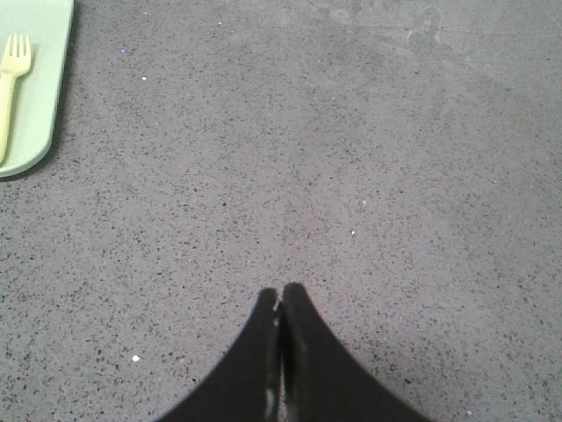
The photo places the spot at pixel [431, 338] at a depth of 0.291 meters.
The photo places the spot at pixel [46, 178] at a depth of 0.339 meters.
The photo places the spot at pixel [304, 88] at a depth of 0.431 meters.
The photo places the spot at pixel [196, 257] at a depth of 0.311 meters.
